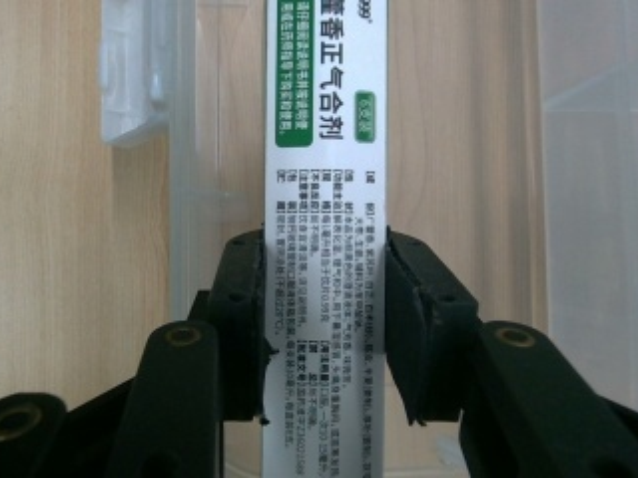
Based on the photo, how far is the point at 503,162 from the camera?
25.6 cm

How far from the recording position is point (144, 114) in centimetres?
15.2

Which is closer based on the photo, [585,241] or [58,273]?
[58,273]

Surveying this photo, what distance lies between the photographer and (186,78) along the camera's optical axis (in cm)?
23.2

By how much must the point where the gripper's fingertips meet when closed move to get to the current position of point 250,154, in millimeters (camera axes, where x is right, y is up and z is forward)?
(-37, 53, 122)

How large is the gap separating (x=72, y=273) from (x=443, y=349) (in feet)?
0.68

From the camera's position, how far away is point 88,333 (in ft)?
0.72

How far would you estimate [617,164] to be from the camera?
10.47 inches

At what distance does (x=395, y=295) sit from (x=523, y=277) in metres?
0.19

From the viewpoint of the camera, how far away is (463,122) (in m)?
0.25

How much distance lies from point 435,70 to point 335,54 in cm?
17.7

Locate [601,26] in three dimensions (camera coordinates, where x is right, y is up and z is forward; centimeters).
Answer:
(16.6, 12.5, 26.8)

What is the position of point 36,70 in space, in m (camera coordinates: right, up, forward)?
(-0.151, 0.091, 0.220)

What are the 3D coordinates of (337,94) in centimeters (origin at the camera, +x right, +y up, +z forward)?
(0.4, 3.2, 9.6)

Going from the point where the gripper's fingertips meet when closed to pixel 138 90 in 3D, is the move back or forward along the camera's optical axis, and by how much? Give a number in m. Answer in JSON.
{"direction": "forward", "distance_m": 0.049}

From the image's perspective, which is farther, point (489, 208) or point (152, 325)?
point (489, 208)

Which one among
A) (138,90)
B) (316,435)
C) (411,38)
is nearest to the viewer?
(316,435)

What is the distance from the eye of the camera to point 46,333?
21.5cm

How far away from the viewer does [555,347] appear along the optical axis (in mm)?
71

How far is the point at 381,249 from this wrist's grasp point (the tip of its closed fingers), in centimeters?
2.1

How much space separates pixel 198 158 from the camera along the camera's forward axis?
231mm

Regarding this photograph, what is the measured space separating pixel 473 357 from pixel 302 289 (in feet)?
0.12

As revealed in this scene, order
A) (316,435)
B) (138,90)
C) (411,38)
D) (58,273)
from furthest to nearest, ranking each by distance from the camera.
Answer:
(411,38) > (58,273) > (138,90) > (316,435)

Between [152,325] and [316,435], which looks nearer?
[316,435]

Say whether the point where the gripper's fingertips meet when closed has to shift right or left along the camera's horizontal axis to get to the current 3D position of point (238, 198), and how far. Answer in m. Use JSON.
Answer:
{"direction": "left", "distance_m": 0.044}

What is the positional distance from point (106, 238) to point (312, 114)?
0.17 metres
